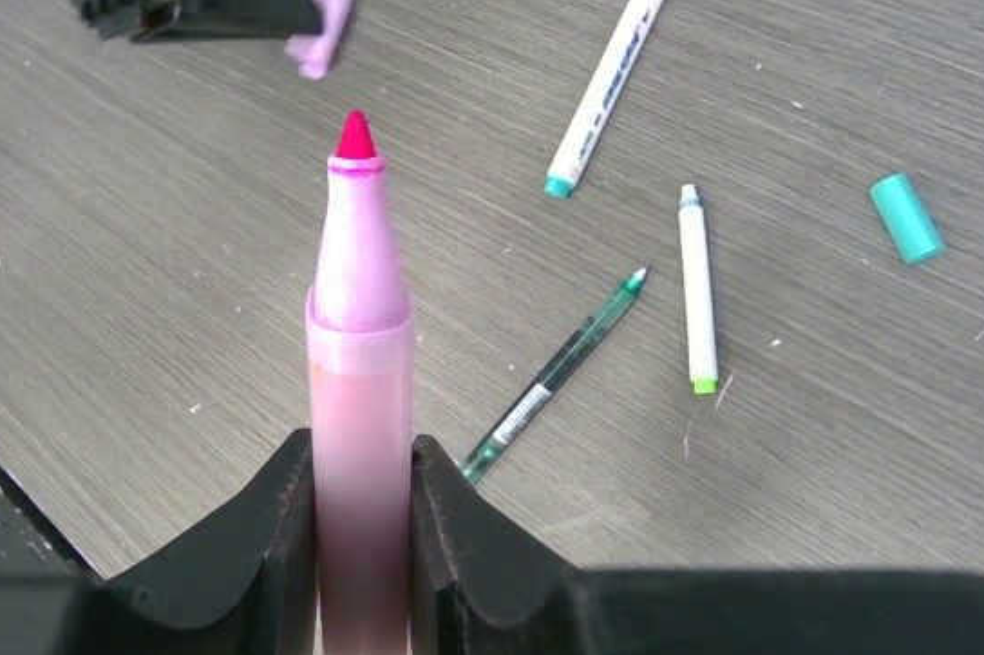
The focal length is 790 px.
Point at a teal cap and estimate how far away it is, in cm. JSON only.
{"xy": [905, 216], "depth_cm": 26.8}
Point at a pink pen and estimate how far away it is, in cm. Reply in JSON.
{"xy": [360, 364], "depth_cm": 10.1}
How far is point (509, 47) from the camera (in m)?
0.348
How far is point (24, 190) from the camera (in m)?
0.488
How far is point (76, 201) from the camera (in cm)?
46.6
